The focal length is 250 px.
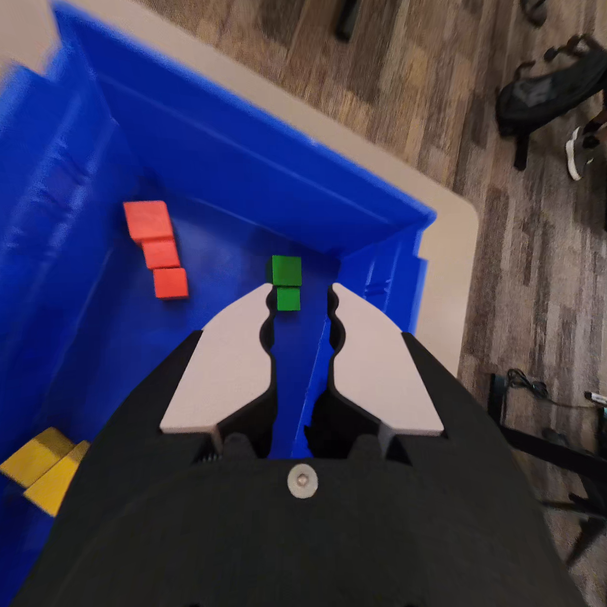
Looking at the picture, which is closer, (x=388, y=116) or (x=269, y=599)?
(x=269, y=599)

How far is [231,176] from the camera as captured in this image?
0.583 feet

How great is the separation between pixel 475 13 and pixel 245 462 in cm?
260.6

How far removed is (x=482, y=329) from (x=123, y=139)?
5.314 feet

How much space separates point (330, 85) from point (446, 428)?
4.893 feet

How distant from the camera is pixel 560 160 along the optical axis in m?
1.76

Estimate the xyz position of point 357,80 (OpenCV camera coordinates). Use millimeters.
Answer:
(257, -1057, 1207)

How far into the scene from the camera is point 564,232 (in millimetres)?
1705

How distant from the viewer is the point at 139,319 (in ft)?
0.63

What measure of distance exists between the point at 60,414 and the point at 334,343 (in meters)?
0.20

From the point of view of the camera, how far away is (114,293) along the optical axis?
188 mm

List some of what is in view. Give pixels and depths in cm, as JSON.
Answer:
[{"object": "red cubes", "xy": [161, 249], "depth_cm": 18.2}, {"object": "box", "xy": [229, 157], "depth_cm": 16.2}, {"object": "green cube", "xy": [288, 298], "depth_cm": 21.3}]

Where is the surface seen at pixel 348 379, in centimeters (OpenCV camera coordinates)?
(1.3, 2.3, 7.5)

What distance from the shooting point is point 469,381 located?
1.29 meters

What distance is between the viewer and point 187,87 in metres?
0.12

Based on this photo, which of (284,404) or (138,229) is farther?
(284,404)

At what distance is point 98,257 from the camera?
0.582ft

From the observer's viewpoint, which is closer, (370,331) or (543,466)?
(370,331)
